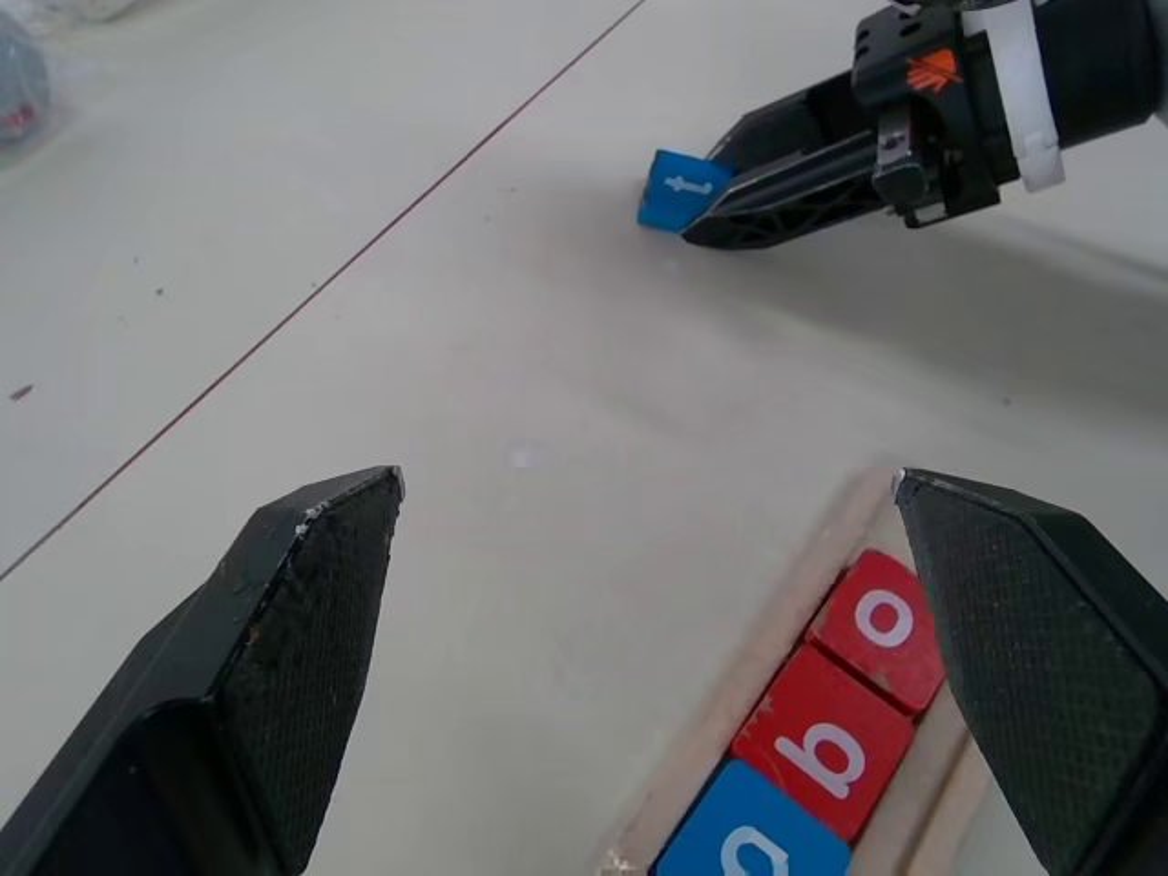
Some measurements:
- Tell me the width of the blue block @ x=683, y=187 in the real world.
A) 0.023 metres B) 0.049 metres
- A
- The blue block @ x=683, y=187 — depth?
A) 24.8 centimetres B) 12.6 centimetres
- A
